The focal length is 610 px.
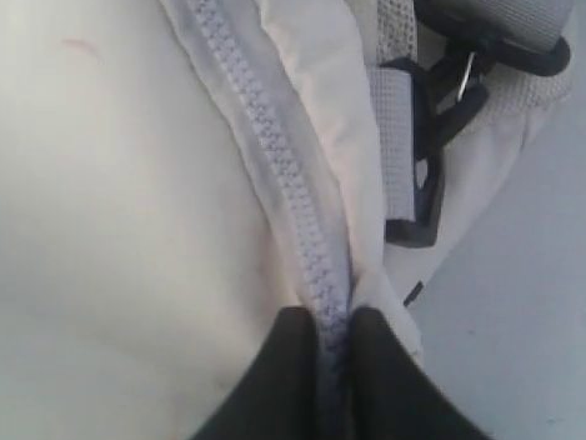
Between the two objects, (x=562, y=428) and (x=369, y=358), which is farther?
(x=562, y=428)

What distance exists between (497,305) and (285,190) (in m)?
0.122

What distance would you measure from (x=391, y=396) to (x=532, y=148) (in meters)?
0.151

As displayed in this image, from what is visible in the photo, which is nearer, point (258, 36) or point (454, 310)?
point (258, 36)

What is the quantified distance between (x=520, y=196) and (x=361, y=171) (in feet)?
0.354

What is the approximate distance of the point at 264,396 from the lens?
0.086 m

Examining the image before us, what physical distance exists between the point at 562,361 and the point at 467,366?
3.1 cm

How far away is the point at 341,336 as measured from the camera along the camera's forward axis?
0.347ft

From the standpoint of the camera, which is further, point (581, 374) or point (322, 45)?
point (581, 374)

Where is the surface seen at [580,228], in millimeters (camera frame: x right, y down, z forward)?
(97, 3, 205)

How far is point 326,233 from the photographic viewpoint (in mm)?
121

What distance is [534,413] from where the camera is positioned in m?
0.210

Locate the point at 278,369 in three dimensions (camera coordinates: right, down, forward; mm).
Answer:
(-2, 23, 94)

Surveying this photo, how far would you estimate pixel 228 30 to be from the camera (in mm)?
126

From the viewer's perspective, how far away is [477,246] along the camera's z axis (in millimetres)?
215

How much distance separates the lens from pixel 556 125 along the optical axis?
0.207m

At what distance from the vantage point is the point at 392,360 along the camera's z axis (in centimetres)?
9.4

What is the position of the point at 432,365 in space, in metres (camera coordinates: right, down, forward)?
(0.050, 0.052, 0.219)

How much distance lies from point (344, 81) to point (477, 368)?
0.430 feet

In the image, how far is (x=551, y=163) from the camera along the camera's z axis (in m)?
0.208
